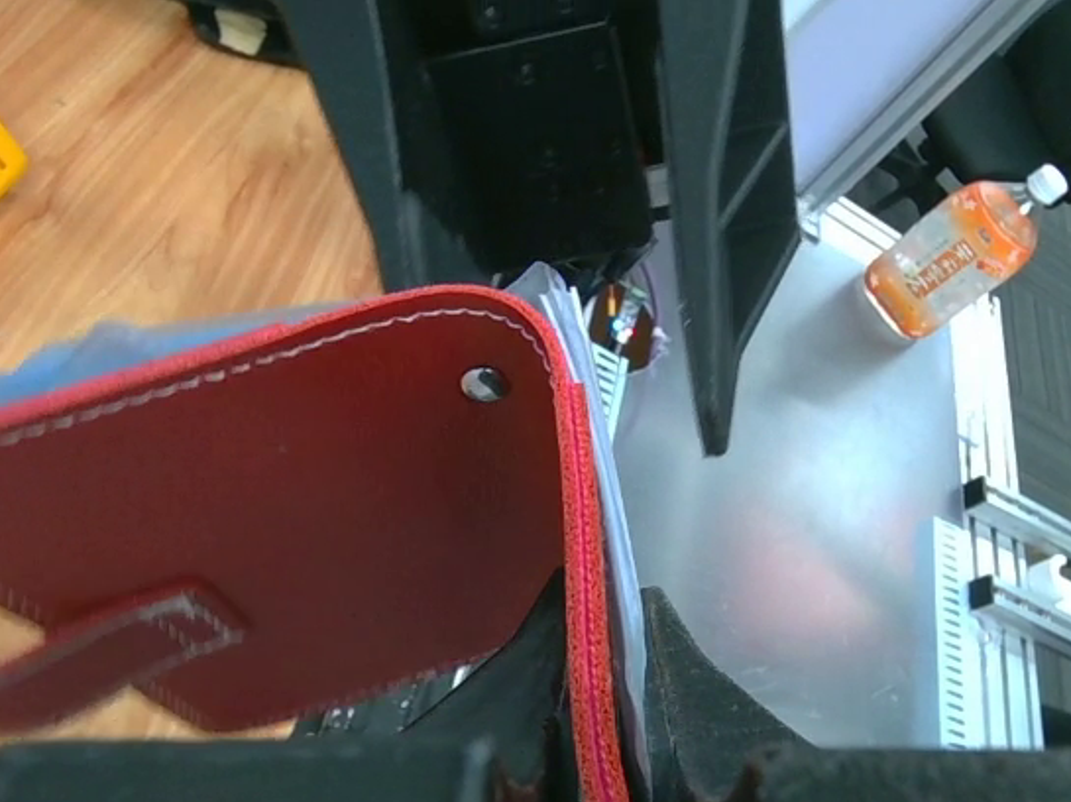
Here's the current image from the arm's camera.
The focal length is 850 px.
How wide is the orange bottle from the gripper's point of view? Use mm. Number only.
93
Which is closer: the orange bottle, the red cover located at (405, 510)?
red cover
